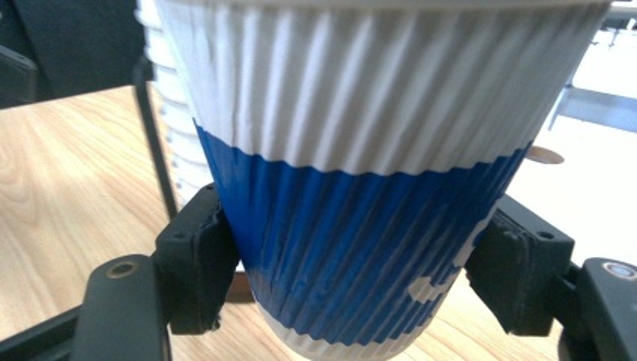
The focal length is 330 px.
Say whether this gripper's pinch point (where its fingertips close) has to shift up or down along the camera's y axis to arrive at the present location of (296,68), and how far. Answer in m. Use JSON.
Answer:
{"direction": "up", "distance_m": 0.020}

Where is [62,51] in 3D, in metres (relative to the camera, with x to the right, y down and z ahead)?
(-0.803, -0.402, 1.018)

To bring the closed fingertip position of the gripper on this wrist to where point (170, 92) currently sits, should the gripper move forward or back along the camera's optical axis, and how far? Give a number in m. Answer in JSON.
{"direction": "forward", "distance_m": 0.032}

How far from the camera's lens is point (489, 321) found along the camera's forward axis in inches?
7.33

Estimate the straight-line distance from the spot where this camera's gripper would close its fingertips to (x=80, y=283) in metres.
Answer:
0.186

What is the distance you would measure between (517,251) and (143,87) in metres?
0.163

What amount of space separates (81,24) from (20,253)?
43.94 inches

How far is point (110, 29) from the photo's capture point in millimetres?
1085

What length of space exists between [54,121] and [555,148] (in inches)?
23.83

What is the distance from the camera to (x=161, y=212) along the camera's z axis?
0.259 m

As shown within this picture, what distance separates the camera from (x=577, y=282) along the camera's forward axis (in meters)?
0.063

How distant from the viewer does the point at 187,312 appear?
6.8 centimetres

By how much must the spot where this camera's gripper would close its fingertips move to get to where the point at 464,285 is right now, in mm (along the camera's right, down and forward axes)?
(85, 60, 95)

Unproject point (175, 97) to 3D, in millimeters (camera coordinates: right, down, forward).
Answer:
(-63, -37, 144)

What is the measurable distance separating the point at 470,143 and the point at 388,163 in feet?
0.039

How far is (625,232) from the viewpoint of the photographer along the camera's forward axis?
25.7 centimetres

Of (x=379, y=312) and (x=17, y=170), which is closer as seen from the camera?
(x=379, y=312)

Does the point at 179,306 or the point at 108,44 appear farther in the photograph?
the point at 108,44

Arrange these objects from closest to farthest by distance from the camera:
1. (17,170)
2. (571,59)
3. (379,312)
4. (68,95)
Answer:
(571,59)
(379,312)
(17,170)
(68,95)

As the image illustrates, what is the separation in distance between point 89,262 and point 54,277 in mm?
19

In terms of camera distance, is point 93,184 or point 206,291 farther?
point 93,184

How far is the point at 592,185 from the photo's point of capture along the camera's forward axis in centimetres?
31.3

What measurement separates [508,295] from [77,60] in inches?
52.93

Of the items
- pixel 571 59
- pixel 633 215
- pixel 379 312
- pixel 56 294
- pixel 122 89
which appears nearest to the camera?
pixel 571 59

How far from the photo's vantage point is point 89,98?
46.9cm

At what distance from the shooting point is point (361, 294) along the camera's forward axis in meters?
0.063

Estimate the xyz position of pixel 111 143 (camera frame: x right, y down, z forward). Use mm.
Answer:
(-226, -40, 356)
